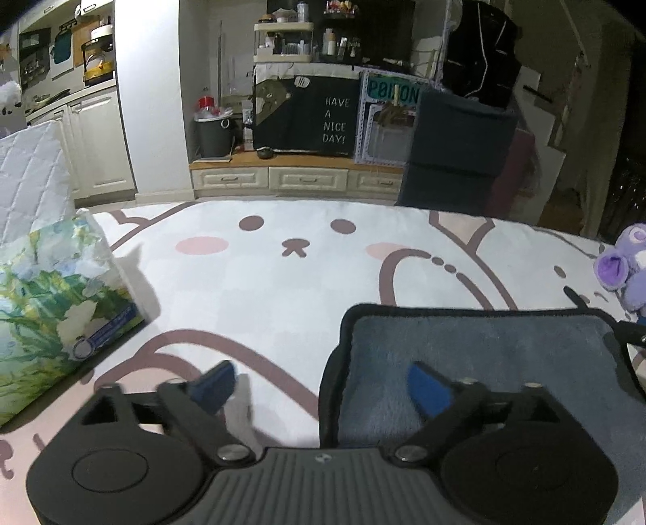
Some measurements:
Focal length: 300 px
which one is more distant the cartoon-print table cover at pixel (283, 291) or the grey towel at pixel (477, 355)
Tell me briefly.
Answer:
My answer is the cartoon-print table cover.
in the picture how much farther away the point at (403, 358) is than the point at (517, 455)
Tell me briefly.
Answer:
Looks like 4.8 inches.
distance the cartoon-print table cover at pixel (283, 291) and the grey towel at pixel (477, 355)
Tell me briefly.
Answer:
Approximately 5.6 inches.
